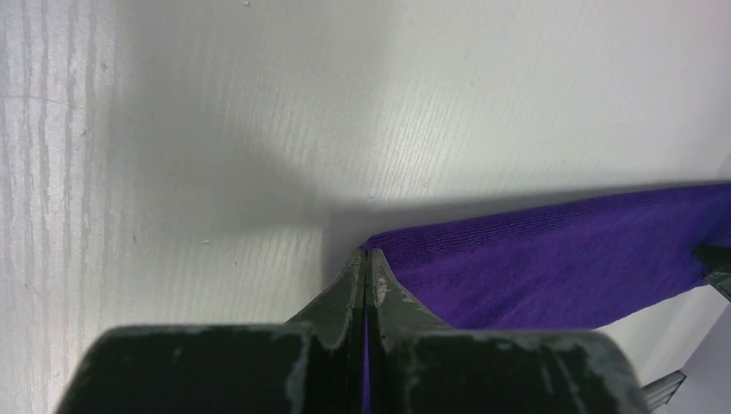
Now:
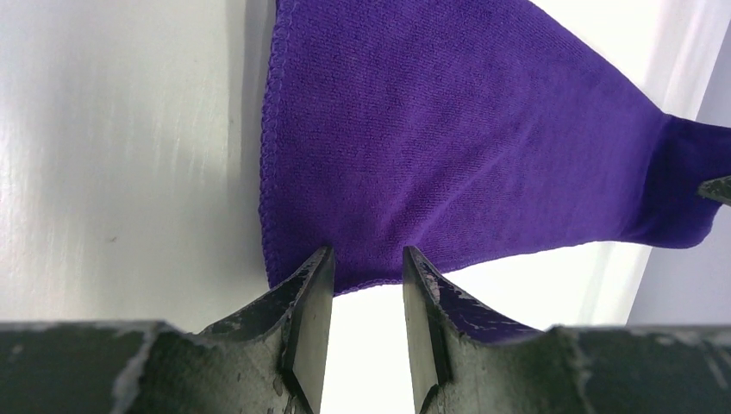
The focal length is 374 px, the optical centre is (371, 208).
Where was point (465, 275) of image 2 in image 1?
hidden
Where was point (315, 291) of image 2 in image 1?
on the gripper
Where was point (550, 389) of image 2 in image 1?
on the gripper
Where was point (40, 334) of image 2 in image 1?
on the gripper
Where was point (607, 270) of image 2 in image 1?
[667, 326]
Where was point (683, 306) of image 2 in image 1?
out of view
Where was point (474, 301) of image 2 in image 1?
on the gripper
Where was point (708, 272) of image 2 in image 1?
out of view
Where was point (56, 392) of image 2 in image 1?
on the gripper
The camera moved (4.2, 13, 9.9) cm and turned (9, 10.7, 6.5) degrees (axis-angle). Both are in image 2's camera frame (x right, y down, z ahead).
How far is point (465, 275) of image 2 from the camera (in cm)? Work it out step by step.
Same point in image 1: hidden, so can't triangulate
Depth ≈ 23.0 cm
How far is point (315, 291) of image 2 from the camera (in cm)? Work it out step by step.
Same point in image 1: it moves with the camera, so can't triangulate
Depth ≈ 10.1 cm
